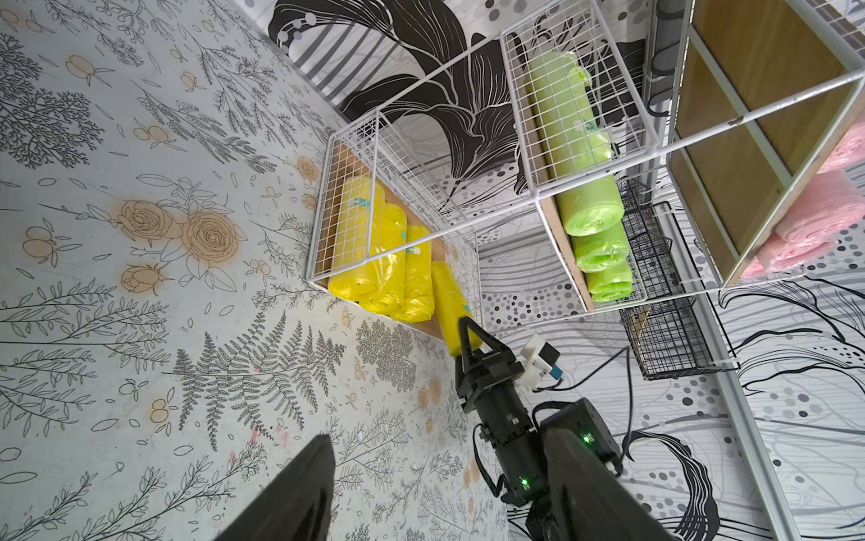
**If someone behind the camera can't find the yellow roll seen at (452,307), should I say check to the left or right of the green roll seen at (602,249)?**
left

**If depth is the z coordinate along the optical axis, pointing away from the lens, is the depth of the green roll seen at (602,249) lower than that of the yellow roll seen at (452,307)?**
yes

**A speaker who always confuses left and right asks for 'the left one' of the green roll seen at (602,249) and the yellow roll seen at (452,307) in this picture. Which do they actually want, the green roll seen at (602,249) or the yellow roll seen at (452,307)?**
the green roll

